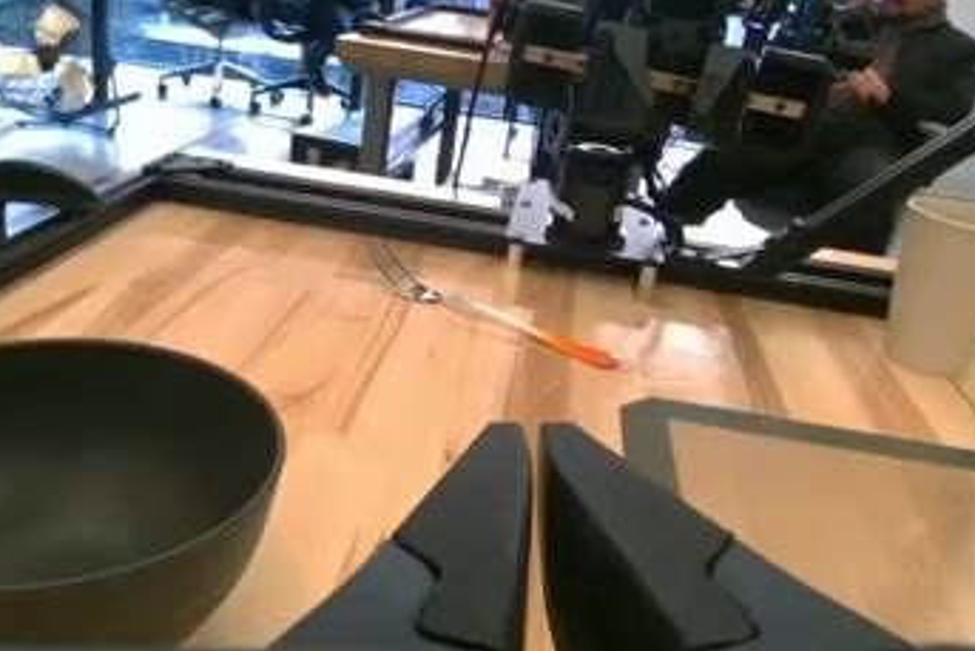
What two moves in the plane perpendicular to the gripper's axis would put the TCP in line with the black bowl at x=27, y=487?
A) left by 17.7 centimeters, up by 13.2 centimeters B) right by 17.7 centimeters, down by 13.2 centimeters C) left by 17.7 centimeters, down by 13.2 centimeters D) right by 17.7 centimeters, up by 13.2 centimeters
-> C) left by 17.7 centimeters, down by 13.2 centimeters
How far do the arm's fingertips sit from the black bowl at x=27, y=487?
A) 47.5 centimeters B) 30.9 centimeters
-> B) 30.9 centimeters
